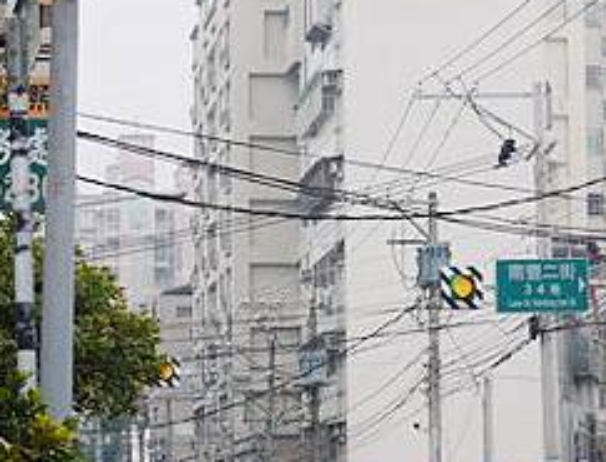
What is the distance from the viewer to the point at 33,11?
41.3ft

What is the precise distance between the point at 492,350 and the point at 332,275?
7503 millimetres

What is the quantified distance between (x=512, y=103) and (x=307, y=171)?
10215 mm

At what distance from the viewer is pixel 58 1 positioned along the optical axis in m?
12.7

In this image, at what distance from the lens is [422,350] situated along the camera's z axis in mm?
69171

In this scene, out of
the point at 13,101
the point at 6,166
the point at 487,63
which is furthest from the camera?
the point at 487,63

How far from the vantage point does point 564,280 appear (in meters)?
35.9

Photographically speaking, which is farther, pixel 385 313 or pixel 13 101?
pixel 385 313

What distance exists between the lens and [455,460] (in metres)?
71.3

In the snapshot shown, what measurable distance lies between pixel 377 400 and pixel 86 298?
40687mm

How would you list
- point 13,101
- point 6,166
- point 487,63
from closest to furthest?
1. point 13,101
2. point 6,166
3. point 487,63

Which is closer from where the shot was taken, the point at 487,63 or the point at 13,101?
the point at 13,101

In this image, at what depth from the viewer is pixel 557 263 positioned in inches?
1418

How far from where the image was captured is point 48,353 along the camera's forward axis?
39.9ft

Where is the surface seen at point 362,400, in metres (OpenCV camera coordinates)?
(1.92, 5.45, 71.72)

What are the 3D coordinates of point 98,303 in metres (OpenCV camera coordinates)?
(-2.84, 1.01, 31.11)

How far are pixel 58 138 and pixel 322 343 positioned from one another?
59.7 m

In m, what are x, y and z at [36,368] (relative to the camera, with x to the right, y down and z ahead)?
(-1.46, 0.75, 12.28)

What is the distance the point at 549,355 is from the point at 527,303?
5.16 meters

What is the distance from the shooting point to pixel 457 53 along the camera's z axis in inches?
2763

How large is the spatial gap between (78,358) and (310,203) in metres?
45.9

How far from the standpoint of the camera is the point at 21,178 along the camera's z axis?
12361 mm
